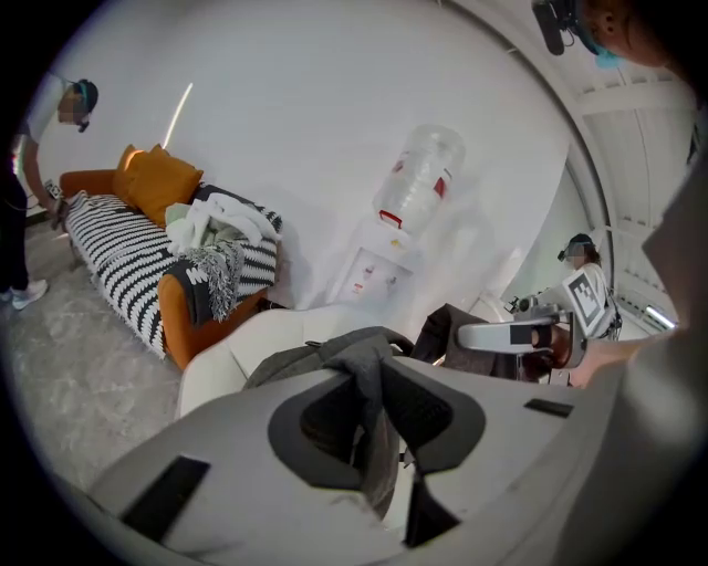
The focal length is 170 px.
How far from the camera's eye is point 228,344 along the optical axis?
380mm

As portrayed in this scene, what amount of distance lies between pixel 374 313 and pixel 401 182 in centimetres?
55.2

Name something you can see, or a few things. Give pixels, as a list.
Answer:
- water bottle [417, 177]

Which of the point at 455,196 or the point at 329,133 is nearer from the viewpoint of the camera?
the point at 329,133

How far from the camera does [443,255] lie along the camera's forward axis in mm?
961

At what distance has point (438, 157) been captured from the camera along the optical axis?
1.705ft

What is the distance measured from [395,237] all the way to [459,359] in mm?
490

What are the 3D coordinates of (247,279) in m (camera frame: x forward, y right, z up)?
(0.528, -0.411, -0.002)

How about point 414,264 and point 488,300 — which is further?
point 488,300

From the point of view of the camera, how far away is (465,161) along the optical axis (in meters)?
0.751

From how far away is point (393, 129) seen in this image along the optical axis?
2.227 feet

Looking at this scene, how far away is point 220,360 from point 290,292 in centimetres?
65.4

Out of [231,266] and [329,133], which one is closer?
[231,266]

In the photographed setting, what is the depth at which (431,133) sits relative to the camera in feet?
1.639

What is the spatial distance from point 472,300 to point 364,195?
3.483 ft

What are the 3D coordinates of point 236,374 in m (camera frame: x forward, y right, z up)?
(0.363, -0.352, -0.268)

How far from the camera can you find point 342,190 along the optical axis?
78.7 cm

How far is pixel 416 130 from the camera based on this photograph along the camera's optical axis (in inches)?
20.47
